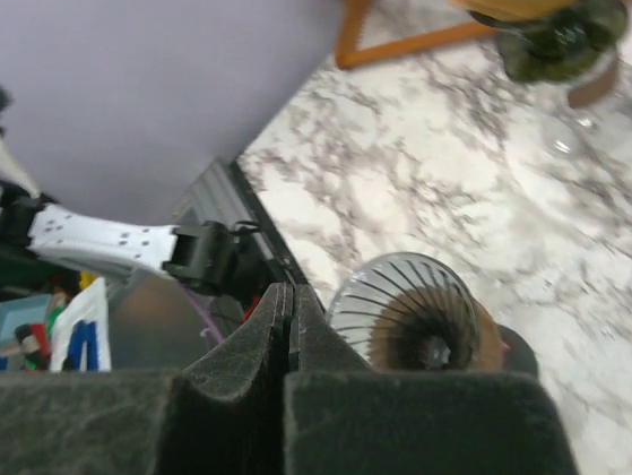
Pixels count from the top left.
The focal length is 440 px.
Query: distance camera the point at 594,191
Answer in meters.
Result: 0.429
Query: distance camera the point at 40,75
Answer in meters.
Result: 0.611
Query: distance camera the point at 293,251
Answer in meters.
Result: 0.639
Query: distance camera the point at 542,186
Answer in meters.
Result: 0.461
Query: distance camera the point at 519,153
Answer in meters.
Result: 0.488
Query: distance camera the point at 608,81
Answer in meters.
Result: 0.367
